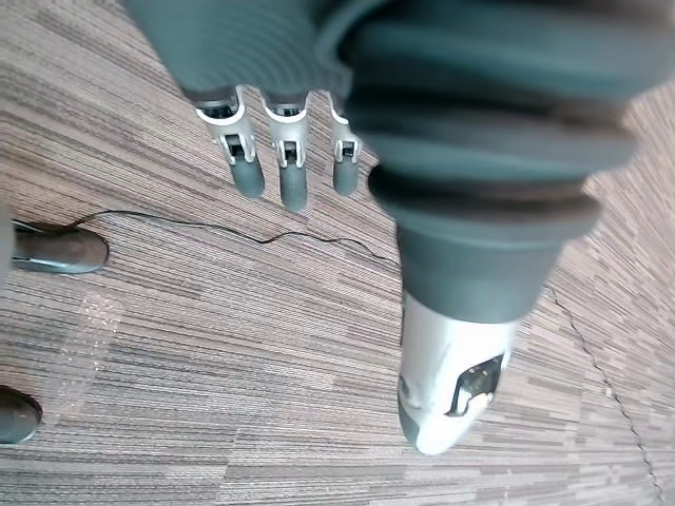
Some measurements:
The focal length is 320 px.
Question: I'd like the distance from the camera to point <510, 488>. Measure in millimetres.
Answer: 1082 millimetres.

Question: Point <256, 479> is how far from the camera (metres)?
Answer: 0.622 metres.

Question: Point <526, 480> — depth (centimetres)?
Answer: 113.6 centimetres.

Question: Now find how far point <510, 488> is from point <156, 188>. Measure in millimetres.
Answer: 1377 millimetres.

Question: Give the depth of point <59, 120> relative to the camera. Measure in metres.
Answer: 0.470 metres.

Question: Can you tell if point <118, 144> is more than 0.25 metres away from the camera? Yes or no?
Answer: Yes.

